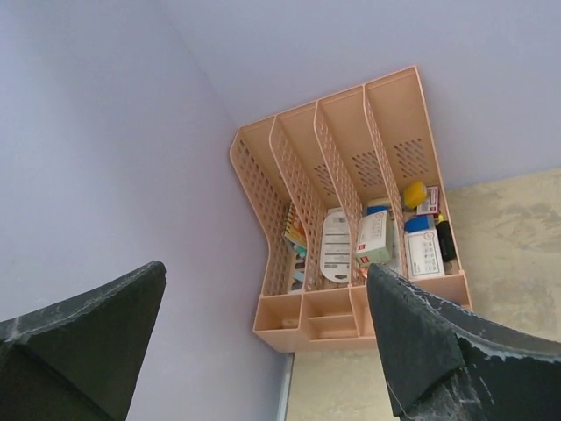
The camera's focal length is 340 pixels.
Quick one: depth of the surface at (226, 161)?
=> 605 mm
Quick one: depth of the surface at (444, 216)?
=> 615 mm
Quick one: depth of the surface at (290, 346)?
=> 582 mm
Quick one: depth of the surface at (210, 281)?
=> 507 mm
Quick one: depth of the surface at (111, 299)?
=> 101 mm
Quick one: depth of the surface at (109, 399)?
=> 101 mm
